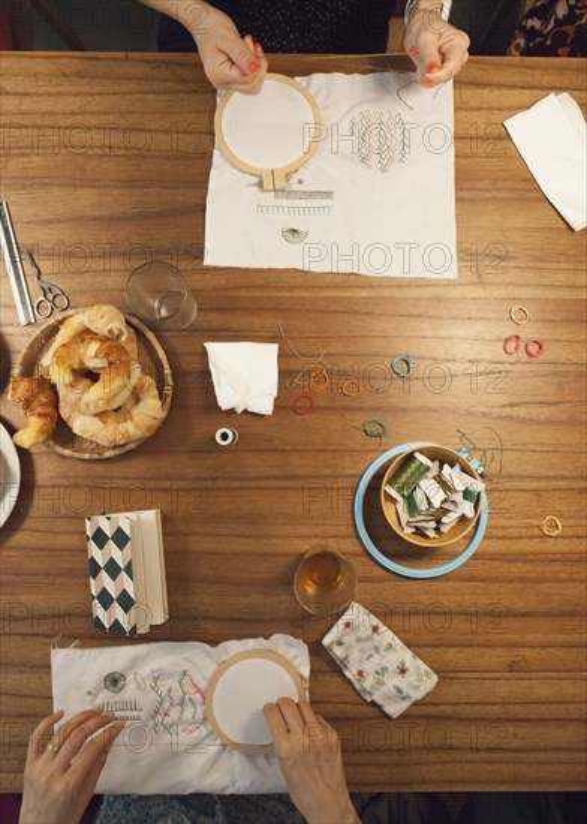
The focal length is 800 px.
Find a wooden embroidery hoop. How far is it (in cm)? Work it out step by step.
Location: (267, 171)
Edges: (237, 168), (313, 98)
Apparent size = √((313 - 237)² + (168 - 98)²) = 103 px
Real size ≈ 15.3 cm
Distance = focal length × real size / apparent size = 800 × 15.3 / 103 = 118.8 cm
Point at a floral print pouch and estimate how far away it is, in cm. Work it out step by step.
Location: (378, 661)
Edges: (337, 620), (418, 700)
Apparent size = √((418 - 337)² + (700 - 620)²) = 114 px
Real size ≈ 16.1 cm
Distance = focal length × real size / apparent size = 800 × 16.1 / 114 = 113.0 cm
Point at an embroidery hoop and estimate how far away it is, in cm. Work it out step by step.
Location: (384, 556)
Edges: (360, 481), (461, 565)
Apparent size = √((461 - 360)² + (565 - 481)²) = 131 px
Real size ≈ 18.9 cm
Distance = focal length × real size / apparent size = 800 × 18.9 / 131 = 115.4 cm
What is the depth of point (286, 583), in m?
1.145
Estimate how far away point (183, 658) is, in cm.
113.8
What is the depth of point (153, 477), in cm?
114.6
